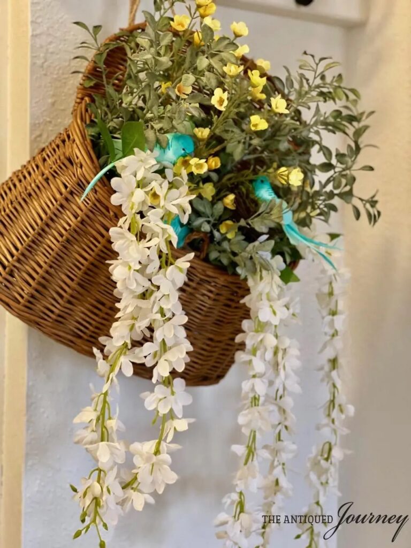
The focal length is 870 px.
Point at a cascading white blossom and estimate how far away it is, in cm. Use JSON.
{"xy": [127, 343], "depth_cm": 79.4}
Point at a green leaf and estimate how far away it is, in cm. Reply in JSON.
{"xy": [107, 138], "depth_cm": 82.4}
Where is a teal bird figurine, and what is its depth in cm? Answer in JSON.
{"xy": [163, 155], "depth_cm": 82.5}
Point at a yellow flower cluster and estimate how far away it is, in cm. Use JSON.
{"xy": [197, 164], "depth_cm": 81.0}
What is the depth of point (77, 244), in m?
0.837
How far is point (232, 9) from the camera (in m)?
1.103
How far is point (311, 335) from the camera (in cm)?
116.7
